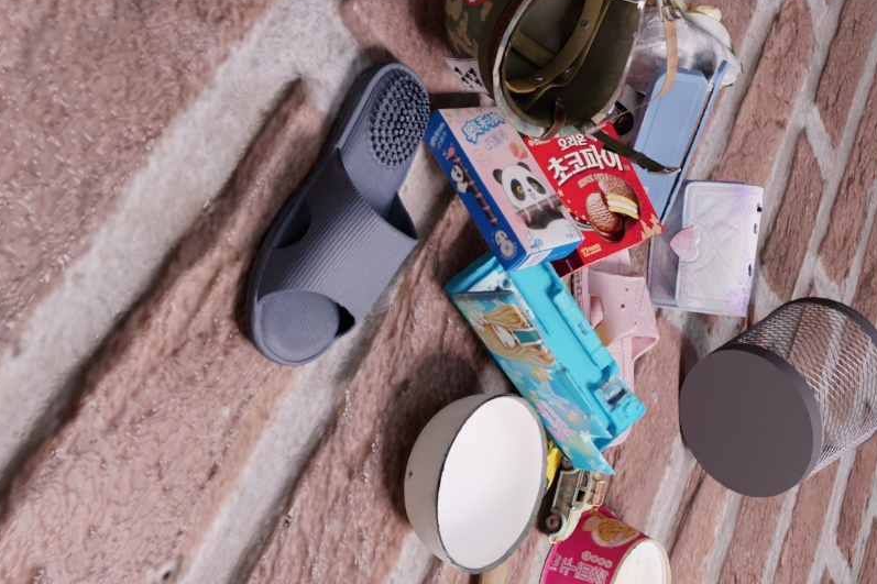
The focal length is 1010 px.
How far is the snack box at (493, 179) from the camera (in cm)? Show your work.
Edges: (454, 108), (548, 261)
Physical size ≈ 15.8 cm
Apparent size = √((548 - 454)² + (261 - 108)²) = 180 px
Distance from the camera = focal length × physical size / apparent size = 1010 × 15.8 / 180 = 88.7 cm
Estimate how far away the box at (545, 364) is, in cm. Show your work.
Edges: (466, 268), (612, 473)
Physical size ≈ 22.8 cm
Apparent size = √((612 - 466)² + (473 - 268)²) = 252 px
Distance from the camera = focal length × physical size / apparent size = 1010 × 22.8 / 252 = 91.4 cm
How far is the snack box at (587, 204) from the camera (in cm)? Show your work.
Edges: (576, 133), (605, 259)
Physical size ≈ 13.0 cm
Apparent size = √((605 - 576)² + (259 - 133)²) = 129 px
Distance from the camera = focal length × physical size / apparent size = 1010 × 13.0 / 129 = 101.8 cm
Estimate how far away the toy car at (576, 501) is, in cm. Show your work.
Edges: (576, 469), (556, 543)
Physical size ≈ 8.1 cm
Apparent size = √((576 - 556)² + (543 - 469)²) = 77 px
Distance from the camera = focal length × physical size / apparent size = 1010 × 8.1 / 77 = 106.2 cm
